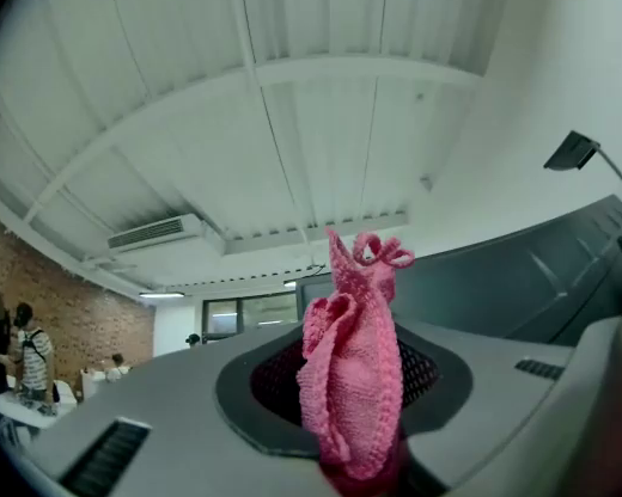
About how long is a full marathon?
A full marathon is about 42.2 kilometres long.
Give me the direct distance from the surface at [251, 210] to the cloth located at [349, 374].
1824 millimeters or so.
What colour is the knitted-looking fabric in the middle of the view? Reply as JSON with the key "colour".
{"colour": "pink"}
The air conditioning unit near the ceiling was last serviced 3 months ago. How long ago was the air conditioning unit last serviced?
It was last serviced 3 months ago.
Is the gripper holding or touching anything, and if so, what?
It seems to be holding a piece of fabric that hangs in folds.
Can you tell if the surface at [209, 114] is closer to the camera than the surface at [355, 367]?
no
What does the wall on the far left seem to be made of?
It seems to be made of brick.
